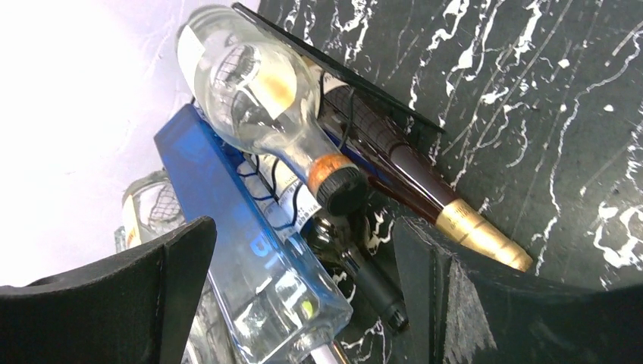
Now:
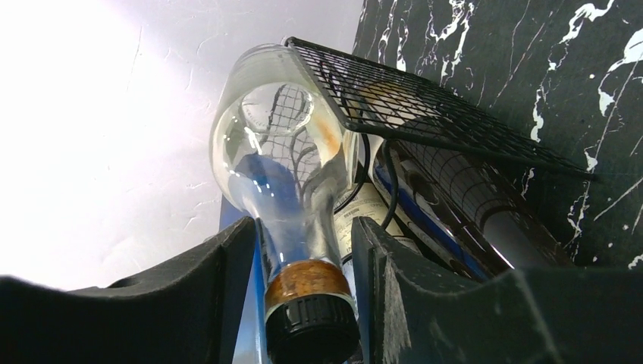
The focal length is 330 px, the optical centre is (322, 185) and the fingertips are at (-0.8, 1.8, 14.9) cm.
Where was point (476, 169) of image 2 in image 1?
[384, 121]
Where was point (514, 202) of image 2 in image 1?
[407, 141]
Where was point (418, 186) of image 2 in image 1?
[345, 131]
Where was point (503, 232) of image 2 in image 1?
[403, 156]
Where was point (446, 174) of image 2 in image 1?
[365, 123]
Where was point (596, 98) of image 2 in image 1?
[445, 86]
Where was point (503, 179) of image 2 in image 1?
[398, 128]
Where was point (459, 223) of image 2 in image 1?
[375, 153]
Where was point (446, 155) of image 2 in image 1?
[365, 111]
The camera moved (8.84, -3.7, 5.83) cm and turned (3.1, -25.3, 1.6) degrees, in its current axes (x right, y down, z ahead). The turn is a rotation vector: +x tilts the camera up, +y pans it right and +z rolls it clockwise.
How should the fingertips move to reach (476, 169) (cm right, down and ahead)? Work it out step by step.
In image 1: (384, 121)
Lens distortion: small
Without the rotation = (384, 121) rotated by (-3.1, 25.3, -1.6) degrees = (557, 124)
Disparity in x = 557 - 476 = 81 px
Pixels from centre = 557 - 322 = 235 px
Depth = (focal length * move right - pixels from centre * move ahead) / disparity = (330 * 8.84 - 235 * 5.83) / 81 = (2917.2 - 1370.05) / 81 = 1547.15 / 81 = 19.1 cm
Right of the camera = (x - centre x) * depth / focal length = (476 - 322) * 19.1 / 330 = 8.9 cm
Down from the camera = (y - centre y) * depth / focal length = (169 - 185) * 19.1 / 330 = -0.9 cm
Offset = (right, down, depth) - fingertips = (8.9, -0.9, 19.1) - (-0.8, 1.8, 14.9) = (9.7, -2.7, 4.2) cm
Would closing now pinch that exact spot? no
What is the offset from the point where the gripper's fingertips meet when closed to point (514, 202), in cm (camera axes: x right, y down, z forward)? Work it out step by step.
In image 1: (407, 141)
Lens distortion: small
Without the rotation = (407, 141) rotated by (-3.1, 25.3, -1.6) degrees = (593, 145)
Disparity in x = 593 - 514 = 79 px
Pixels from centre = 593 - 322 = 271 px
Depth = (focal length * move right - pixels from centre * move ahead) / disparity = (330 * 8.84 - 271 * 5.83) / 79 = (2917.2 - 1579.93) / 79 = 1337.27 / 79 = 16.9 cm
Right of the camera = (x - centre x) * depth / focal length = (514 - 322) * 16.9 / 330 = 9.8 cm
Down from the camera = (y - centre y) * depth / focal length = (202 - 185) * 16.9 / 330 = 0.9 cm
Offset = (right, down, depth) - fingertips = (9.8, 0.9, 16.9) - (-0.8, 1.8, 14.9) = (10.6, -0.9, 2.0) cm
Would closing now pinch that exact spot? no
